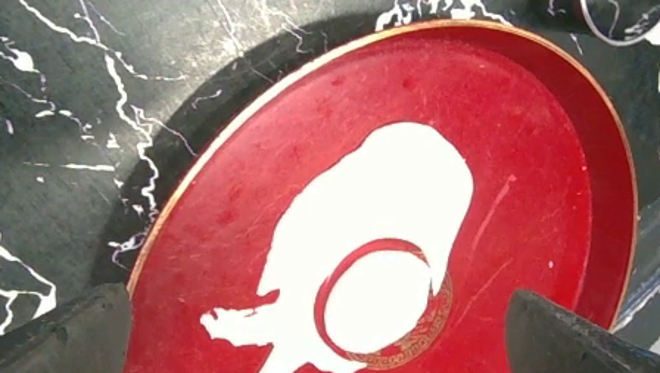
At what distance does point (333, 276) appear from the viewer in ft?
1.008

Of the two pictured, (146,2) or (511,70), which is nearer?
(146,2)

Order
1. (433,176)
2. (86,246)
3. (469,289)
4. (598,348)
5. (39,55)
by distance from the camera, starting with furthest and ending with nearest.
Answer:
(469,289) > (433,176) > (86,246) > (39,55) > (598,348)

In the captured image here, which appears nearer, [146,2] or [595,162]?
[146,2]

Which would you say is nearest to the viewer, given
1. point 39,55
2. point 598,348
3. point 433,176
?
point 598,348

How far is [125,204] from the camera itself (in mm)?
254

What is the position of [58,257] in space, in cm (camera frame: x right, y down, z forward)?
(-10.7, 2.8, 24.8)

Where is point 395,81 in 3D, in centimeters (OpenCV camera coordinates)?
(3.0, -4.7, 29.1)

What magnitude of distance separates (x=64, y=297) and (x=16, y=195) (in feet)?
0.153

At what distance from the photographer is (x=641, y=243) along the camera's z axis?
1.398 feet

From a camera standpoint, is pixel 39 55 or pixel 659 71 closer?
pixel 39 55

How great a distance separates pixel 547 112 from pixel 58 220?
0.246 m

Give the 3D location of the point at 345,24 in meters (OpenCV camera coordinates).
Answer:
(0.007, -0.068, 0.275)

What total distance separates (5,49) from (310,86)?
116 millimetres

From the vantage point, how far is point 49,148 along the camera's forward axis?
23.5cm

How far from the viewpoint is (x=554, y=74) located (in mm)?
318

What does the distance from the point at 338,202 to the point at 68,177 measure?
0.117 metres

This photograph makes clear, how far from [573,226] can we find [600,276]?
39mm

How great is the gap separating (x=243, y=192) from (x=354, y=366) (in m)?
0.121

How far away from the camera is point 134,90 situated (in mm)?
243

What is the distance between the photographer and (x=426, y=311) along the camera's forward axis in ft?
1.129

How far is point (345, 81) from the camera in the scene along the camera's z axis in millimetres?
280

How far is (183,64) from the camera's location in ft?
0.815
